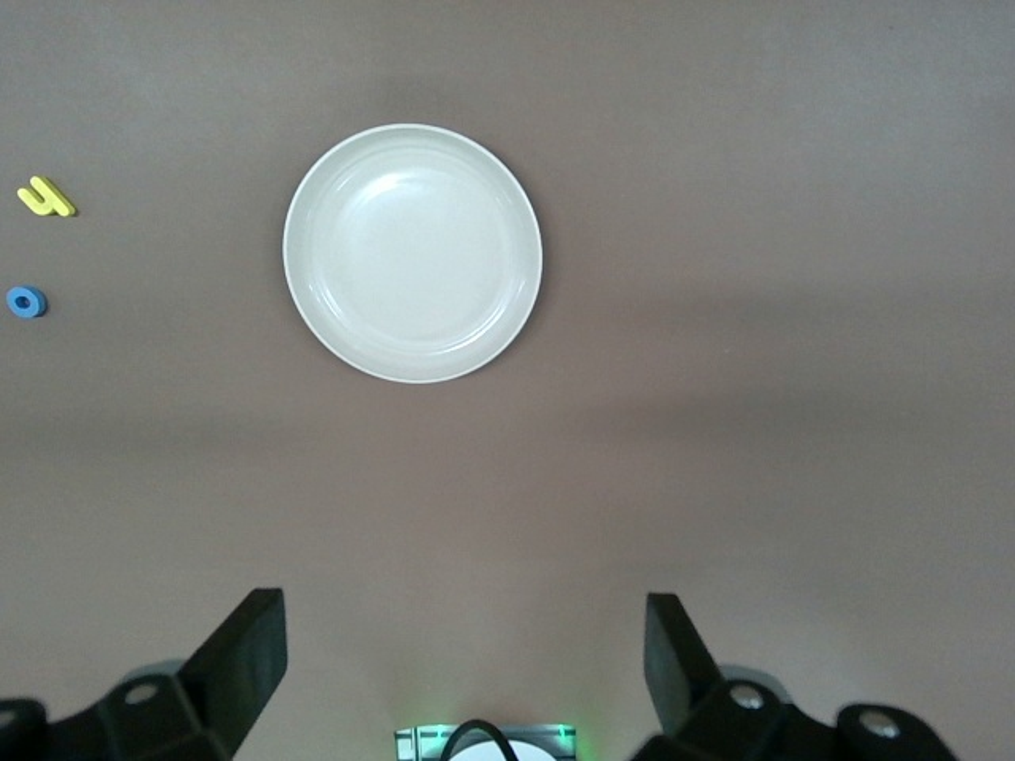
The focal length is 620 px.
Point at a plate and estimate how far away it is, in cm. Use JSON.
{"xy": [414, 246], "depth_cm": 48.8}
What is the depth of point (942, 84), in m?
0.465
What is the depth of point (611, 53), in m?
0.451
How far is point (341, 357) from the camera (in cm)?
49.9
